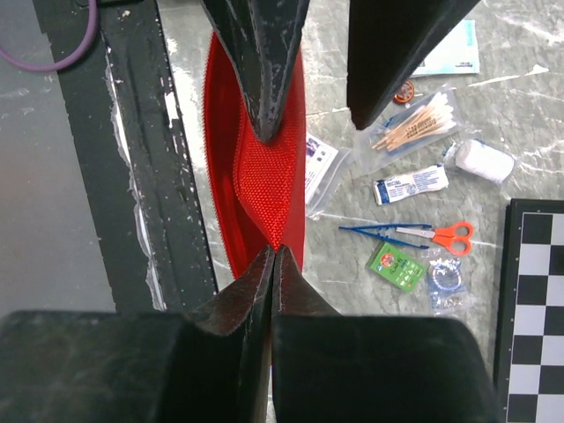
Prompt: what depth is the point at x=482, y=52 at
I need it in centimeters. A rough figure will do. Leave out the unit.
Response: 40

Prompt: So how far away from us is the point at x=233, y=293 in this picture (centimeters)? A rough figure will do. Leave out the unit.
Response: 9

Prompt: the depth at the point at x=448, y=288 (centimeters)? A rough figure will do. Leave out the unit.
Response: 41

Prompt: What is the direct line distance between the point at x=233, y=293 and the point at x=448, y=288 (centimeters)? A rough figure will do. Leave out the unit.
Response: 38

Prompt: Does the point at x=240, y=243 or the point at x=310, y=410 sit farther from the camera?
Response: point at x=240, y=243

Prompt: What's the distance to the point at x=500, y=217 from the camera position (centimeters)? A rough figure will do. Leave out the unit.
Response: 41

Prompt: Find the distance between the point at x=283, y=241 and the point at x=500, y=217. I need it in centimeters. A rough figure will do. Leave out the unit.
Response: 37

